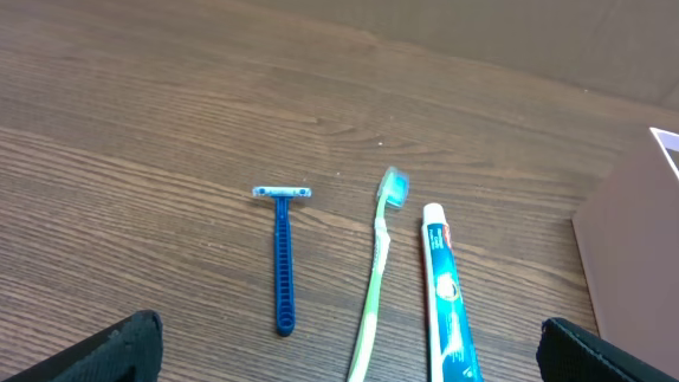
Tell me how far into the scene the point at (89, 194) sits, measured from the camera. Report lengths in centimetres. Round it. 29 centimetres
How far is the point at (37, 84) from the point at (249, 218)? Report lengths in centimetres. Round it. 26 centimetres
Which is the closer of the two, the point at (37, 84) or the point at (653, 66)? the point at (37, 84)
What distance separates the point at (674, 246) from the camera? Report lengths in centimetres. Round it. 22 centimetres
